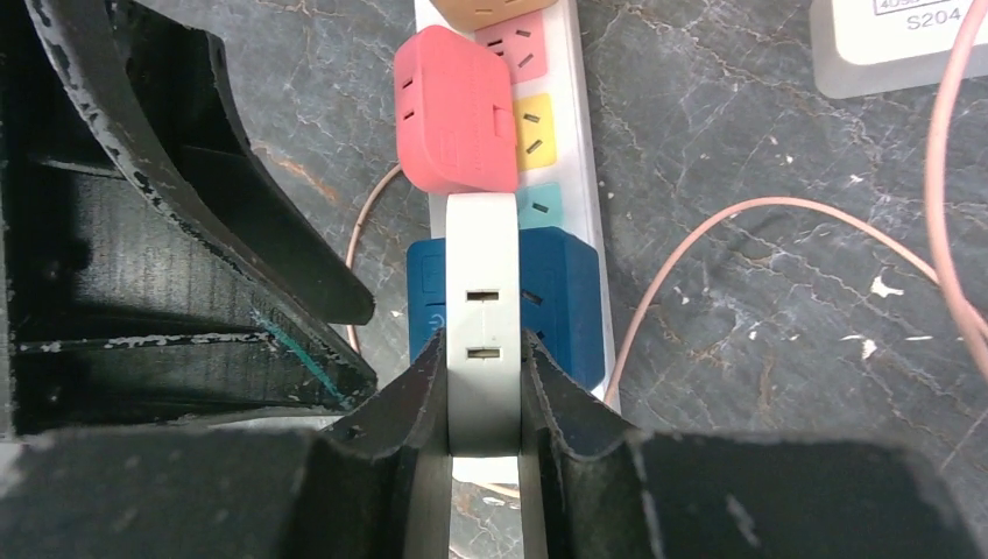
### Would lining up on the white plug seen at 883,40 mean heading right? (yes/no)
Yes

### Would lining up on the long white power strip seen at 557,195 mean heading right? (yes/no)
Yes

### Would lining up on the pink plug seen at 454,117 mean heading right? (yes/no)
No

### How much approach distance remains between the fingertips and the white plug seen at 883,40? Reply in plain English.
Close to 10.2cm.

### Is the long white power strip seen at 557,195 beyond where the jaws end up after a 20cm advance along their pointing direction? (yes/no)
No

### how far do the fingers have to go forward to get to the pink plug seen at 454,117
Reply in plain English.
Still 9.2cm.

